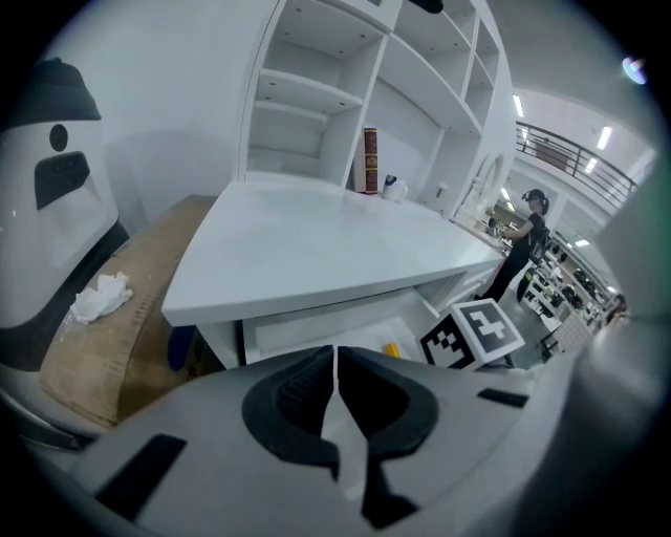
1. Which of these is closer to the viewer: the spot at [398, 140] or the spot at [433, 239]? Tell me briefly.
The spot at [433, 239] is in front.
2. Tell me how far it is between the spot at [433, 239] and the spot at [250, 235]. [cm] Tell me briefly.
They're about 30 centimeters apart.
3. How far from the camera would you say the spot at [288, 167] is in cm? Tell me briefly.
52 centimeters from the camera.
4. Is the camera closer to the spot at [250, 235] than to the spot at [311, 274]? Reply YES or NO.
NO
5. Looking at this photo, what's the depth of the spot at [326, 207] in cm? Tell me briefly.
It's 26 centimeters away.
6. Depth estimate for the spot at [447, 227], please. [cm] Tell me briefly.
The depth is 50 centimeters.
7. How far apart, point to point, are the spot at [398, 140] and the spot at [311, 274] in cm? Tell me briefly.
Roughly 89 centimeters in a straight line.
